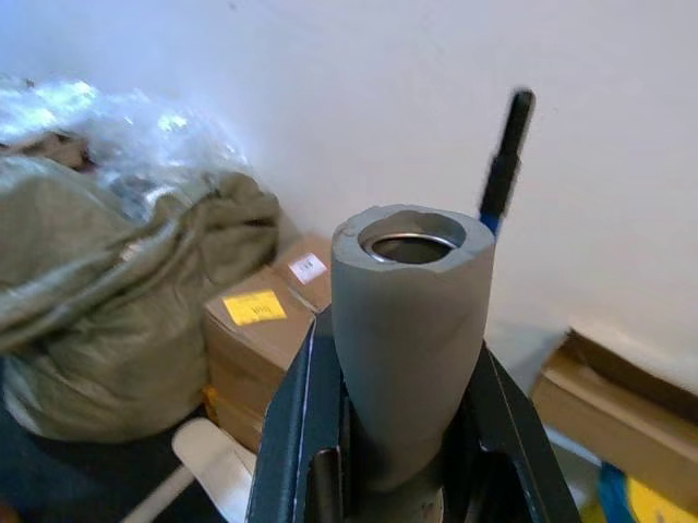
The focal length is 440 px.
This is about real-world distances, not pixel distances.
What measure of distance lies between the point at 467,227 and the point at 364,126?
29.84 inches

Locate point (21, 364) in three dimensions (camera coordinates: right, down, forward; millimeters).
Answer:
(-558, 177, 737)

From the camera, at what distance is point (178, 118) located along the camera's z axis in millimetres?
940

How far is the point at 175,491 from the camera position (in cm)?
81.5

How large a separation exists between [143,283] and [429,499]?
74.4cm

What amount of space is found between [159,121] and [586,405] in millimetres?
948

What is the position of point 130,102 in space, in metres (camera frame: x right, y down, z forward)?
(-0.511, -0.362, 1.007)

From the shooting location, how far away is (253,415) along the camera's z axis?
0.82 meters

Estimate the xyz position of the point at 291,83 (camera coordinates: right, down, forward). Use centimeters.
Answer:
(-11.3, -33.3, 82.8)

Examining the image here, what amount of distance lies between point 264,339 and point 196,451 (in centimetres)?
31.6

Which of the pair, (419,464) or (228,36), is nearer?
(419,464)

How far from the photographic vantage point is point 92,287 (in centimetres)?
68.0

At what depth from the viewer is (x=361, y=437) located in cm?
6.8

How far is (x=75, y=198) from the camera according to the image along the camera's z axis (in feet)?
2.52

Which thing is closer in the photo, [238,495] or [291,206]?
[238,495]

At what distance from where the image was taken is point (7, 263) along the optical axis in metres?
0.67

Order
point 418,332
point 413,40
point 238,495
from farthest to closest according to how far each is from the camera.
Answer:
point 238,495
point 413,40
point 418,332

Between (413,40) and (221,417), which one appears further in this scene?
(221,417)

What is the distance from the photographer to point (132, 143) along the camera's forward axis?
90.2cm

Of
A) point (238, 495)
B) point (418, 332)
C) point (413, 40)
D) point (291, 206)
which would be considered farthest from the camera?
point (291, 206)

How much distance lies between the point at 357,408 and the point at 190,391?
87.6cm

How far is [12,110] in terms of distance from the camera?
96.9 cm

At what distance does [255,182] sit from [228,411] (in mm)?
460
